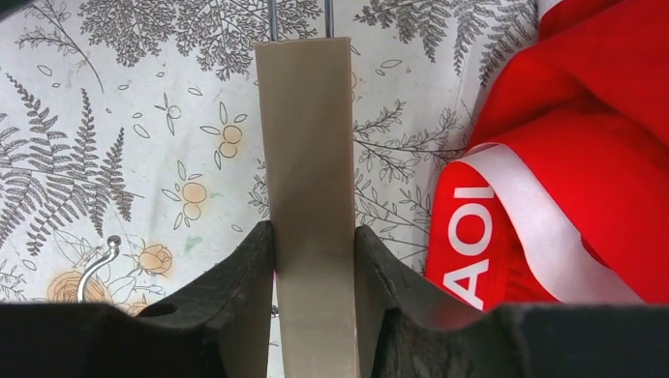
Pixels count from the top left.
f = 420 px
[request] Next, the distance between the spot at pixel x=144, y=25 and the spot at pixel x=518, y=209. Report lengths in cm.
[reply] Close to 18.8 cm.
[request] For this photo, is the spot at pixel x=518, y=209 or the spot at pixel x=498, y=277 closer to the camera?
[reply] The spot at pixel x=518, y=209 sits closer.
[request] closest to cam between the spot at pixel x=639, y=245 and the spot at pixel x=256, y=5?
[reply] It's the spot at pixel x=639, y=245.
[request] The spot at pixel x=144, y=25 is how far from the camera (cm)?
[reply] 20.0 cm or so.
[request] What's the depth of the spot at pixel x=186, y=254 in this frame (cm)?
[reply] Roughly 22.0 cm from the viewpoint.
[request] What's the camera depth reading for the spot at pixel x=58, y=187 (cm)?
[reply] 21.9 cm or so.
[request] Checking: how far is the spot at pixel x=498, y=277 from the spot at pixel x=639, y=245 (cm)?
[reply] Looks like 5.9 cm.
